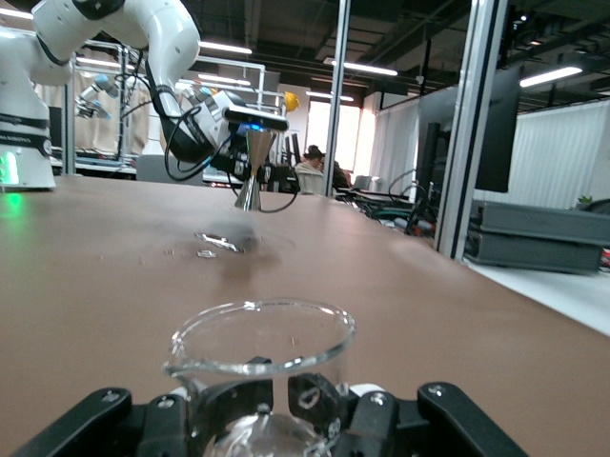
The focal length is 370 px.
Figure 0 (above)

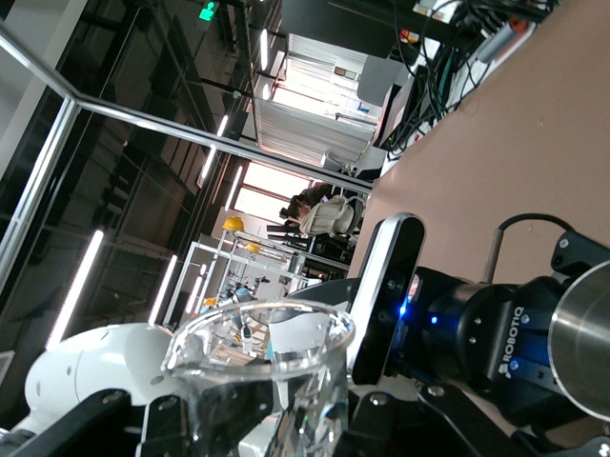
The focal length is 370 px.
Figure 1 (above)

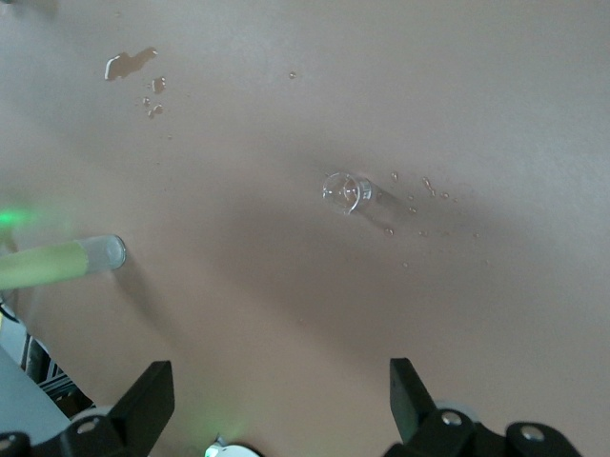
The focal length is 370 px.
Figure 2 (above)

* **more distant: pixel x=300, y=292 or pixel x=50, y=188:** pixel x=50, y=188
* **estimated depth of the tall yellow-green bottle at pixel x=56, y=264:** 640 mm
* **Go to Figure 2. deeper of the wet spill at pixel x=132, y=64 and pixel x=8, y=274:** the wet spill at pixel x=132, y=64
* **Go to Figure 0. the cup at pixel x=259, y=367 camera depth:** 103 mm
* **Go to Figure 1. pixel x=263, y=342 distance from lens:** 142 mm
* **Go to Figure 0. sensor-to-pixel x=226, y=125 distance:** 590 mm
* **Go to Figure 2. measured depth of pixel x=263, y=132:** 576 mm
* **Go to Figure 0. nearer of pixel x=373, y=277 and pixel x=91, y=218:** pixel x=373, y=277
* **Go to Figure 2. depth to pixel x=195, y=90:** 626 mm
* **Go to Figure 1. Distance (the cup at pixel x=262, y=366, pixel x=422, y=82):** 1045 mm
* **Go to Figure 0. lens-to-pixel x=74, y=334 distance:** 283 mm
